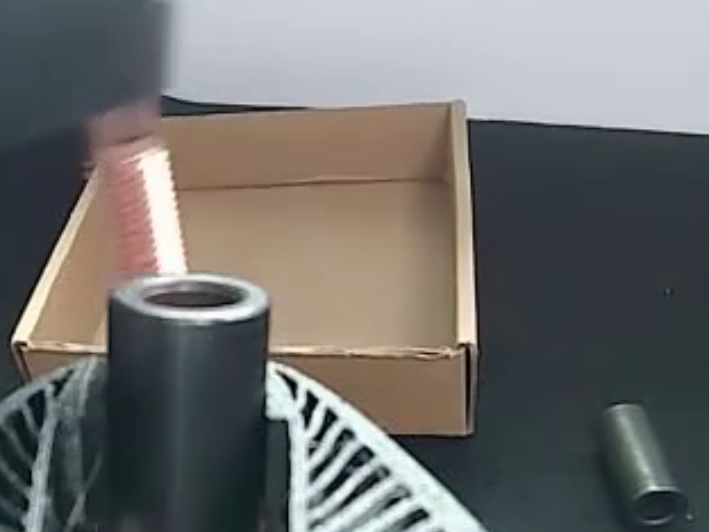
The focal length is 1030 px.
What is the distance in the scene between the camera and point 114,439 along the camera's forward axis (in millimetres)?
119

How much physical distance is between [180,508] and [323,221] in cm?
35.6

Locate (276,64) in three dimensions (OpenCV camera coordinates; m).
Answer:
(-0.041, -0.107, 0.544)

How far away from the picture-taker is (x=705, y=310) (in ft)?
1.340

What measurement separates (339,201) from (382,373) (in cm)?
15.8

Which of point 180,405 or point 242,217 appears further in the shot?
point 242,217

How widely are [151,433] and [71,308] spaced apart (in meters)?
0.284

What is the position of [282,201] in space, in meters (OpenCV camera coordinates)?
(-0.033, -0.030, 0.486)

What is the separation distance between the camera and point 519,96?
51.2cm

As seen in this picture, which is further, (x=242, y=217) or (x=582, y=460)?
(x=242, y=217)

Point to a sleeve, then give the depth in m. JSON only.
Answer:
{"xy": [182, 485], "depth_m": 0.117}

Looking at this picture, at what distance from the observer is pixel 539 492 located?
1.135 feet

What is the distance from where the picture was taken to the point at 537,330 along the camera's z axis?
1.342 ft

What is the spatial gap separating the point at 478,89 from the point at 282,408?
412mm

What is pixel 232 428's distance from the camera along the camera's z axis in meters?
0.117

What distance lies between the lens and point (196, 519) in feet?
0.388

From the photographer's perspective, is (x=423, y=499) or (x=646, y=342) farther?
(x=646, y=342)

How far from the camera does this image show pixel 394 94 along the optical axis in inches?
20.98
